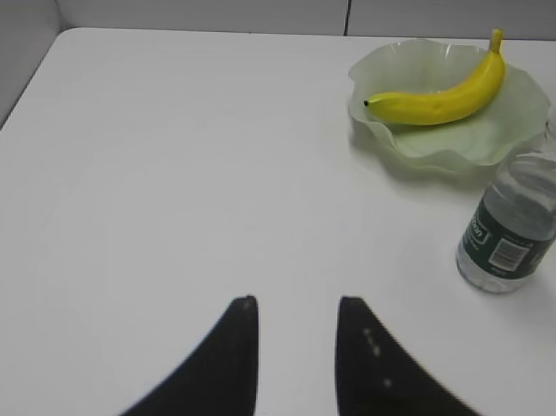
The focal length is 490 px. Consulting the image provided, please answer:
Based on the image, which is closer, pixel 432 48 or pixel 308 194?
pixel 308 194

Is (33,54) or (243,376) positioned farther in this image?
(33,54)

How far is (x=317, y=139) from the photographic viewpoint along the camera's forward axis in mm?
541

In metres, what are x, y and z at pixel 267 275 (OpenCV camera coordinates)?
(-0.009, 0.057, 0.417)

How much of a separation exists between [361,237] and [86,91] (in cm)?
37.0

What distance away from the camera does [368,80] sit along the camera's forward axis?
55.6 centimetres

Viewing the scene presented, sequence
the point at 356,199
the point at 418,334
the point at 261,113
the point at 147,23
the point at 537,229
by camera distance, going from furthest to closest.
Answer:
the point at 147,23 → the point at 261,113 → the point at 356,199 → the point at 418,334 → the point at 537,229

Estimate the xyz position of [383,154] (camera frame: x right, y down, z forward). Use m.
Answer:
(0.114, -0.057, 0.527)

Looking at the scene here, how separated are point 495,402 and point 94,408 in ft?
0.912

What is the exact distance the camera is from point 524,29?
708mm

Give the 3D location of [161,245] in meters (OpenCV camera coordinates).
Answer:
(-0.103, 0.033, 0.436)

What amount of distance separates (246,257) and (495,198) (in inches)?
8.06

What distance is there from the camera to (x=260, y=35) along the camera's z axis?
0.693m

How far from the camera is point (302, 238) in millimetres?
446

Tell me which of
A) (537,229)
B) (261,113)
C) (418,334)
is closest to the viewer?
(537,229)

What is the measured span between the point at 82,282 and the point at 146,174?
0.130 m

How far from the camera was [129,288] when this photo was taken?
1.330ft

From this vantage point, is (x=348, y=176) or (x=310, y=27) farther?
(x=310, y=27)

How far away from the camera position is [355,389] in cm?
9.3

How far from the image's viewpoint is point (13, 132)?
1.748 ft

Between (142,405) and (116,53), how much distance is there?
644mm

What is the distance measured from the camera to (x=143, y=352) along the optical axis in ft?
1.210

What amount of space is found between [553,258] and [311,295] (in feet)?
0.730
